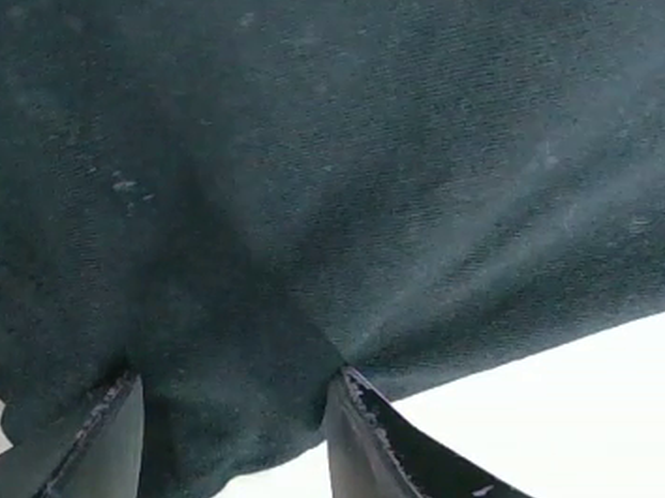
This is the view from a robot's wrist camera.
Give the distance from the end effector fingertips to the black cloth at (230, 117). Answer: 5.9 centimetres.
